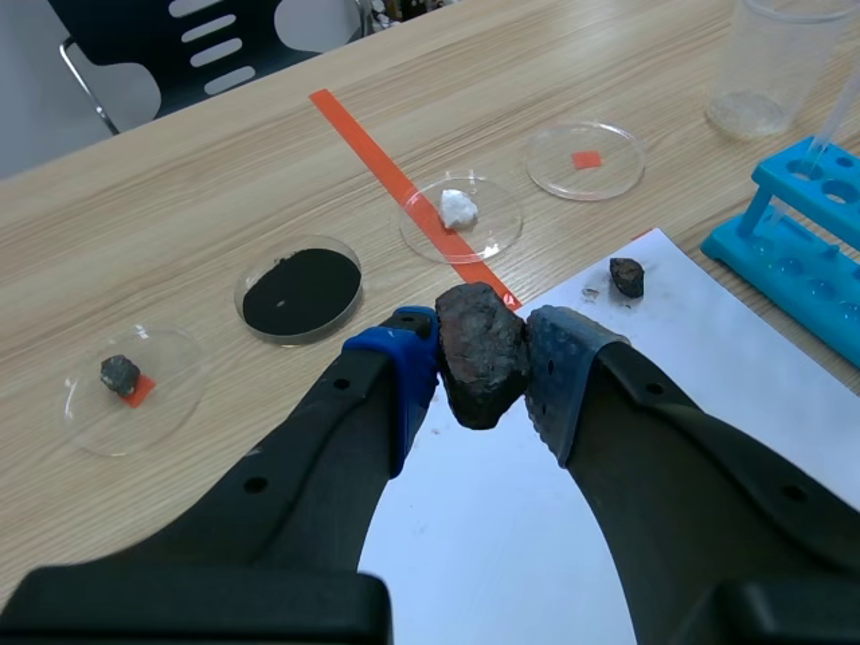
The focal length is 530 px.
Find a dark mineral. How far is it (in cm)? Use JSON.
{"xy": [121, 375], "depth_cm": 32.3}
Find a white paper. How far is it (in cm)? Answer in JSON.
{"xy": [485, 544], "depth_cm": 26.5}
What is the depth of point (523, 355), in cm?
12.5
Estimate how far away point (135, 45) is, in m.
0.93
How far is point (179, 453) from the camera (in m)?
0.31
